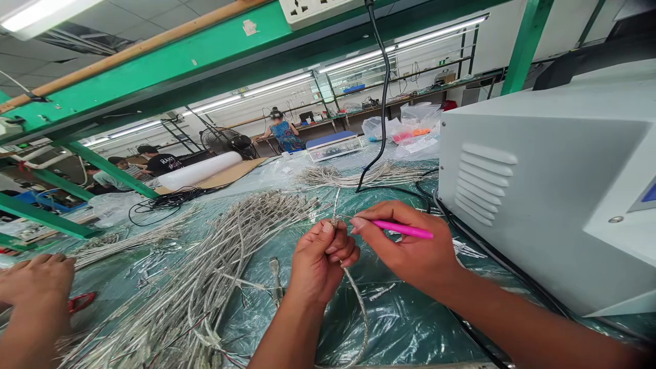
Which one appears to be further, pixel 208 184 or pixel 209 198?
pixel 208 184

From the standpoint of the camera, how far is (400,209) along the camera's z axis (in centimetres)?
14.5

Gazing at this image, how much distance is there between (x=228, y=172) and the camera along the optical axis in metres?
1.120

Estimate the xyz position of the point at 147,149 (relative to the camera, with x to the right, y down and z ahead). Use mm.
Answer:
(-3153, -839, 2775)

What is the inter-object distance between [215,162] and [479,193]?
1460 mm

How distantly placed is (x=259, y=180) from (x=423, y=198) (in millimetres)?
765

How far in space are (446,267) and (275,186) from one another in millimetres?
703

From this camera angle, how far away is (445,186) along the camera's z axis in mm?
312

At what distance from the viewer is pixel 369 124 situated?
0.850 metres

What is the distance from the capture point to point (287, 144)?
2.626 m

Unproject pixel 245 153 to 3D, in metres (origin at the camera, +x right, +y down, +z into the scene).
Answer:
(-0.823, -0.414, 1.565)

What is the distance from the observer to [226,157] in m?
1.264

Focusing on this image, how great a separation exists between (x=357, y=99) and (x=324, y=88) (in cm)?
65.4

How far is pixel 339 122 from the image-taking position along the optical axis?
3421 mm

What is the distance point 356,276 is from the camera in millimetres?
266

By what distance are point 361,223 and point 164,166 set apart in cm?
442.6

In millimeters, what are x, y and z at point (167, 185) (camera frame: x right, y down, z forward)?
(-1017, -8, 1010)

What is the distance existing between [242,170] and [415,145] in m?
1.065

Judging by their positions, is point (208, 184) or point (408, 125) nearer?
point (408, 125)

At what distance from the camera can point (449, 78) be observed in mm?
2873
